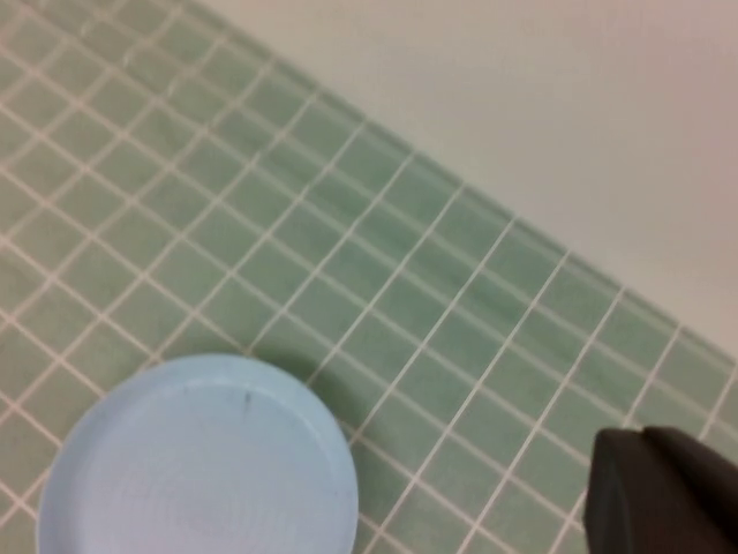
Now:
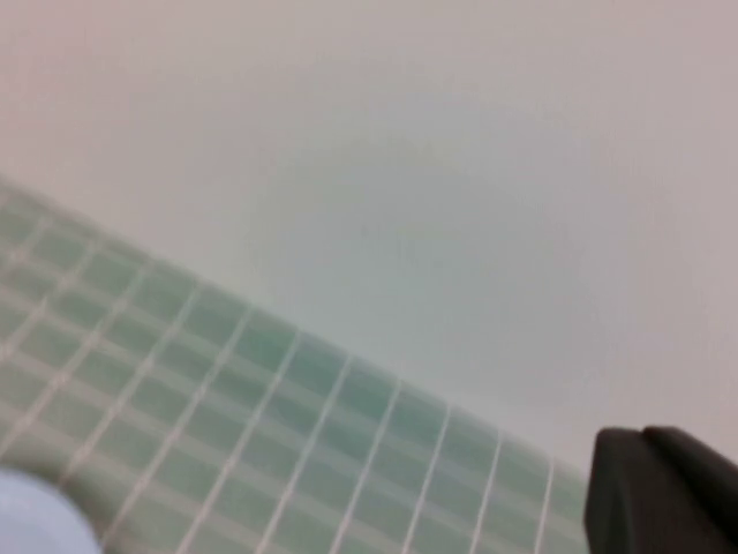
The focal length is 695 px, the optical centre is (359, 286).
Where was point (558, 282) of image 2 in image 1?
out of view
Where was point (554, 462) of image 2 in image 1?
out of view
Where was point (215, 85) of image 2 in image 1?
out of view
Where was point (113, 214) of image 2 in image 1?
[374, 96]
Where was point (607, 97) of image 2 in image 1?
out of view
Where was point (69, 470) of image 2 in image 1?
[322, 364]
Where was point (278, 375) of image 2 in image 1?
[533, 291]
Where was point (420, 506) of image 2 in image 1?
hidden
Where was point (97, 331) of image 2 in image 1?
[352, 224]
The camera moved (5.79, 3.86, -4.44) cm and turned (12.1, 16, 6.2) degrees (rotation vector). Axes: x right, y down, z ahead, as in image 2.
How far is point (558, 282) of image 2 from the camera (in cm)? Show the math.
Match in image 1: out of view, so can't triangulate
Depth by eye ≈ 47.9 cm
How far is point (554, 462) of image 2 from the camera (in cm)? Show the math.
Match in image 1: out of view, so can't triangulate
Depth by eye ≈ 61.5 cm
